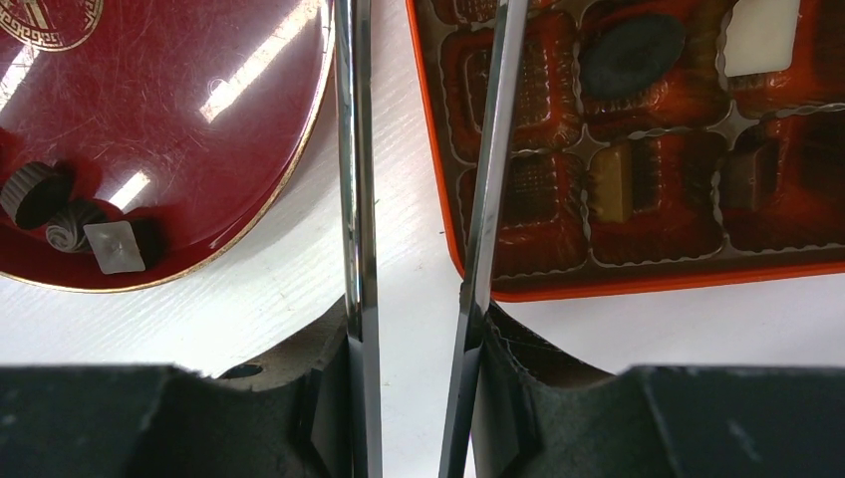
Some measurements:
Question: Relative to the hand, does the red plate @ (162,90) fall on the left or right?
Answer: left

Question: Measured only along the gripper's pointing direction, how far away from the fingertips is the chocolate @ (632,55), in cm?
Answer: 8.0

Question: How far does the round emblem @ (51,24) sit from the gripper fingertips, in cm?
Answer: 21.3

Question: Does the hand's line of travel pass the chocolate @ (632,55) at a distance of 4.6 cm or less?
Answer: nope

